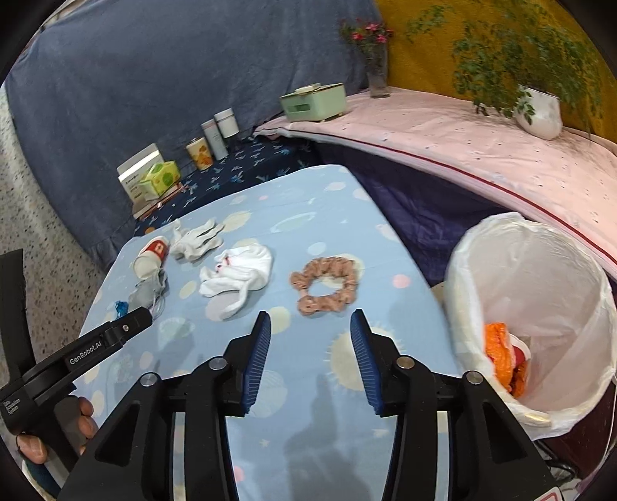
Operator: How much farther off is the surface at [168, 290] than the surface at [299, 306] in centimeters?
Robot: 9.5 cm.
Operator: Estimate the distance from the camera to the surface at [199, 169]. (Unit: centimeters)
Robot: 90.9 cm.
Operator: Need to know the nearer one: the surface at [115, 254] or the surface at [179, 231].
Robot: The surface at [179, 231].
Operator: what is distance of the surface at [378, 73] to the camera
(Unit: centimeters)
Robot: 82.7 cm.
